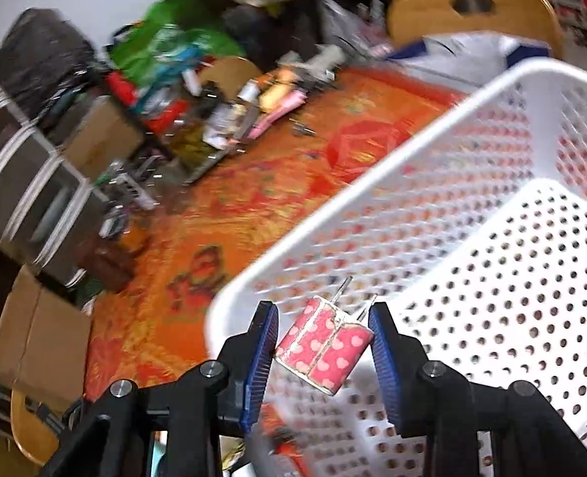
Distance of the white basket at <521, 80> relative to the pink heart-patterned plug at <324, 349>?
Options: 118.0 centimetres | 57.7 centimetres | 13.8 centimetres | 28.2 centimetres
28.2 centimetres
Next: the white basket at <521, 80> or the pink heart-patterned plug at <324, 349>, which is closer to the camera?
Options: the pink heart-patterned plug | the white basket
the pink heart-patterned plug
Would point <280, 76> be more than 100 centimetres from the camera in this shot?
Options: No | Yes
No
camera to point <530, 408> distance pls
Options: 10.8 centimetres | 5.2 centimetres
5.2 centimetres
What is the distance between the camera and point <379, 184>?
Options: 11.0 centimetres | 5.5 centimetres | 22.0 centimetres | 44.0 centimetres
22.0 centimetres
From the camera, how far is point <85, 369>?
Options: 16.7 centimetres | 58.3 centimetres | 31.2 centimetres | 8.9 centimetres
58.3 centimetres
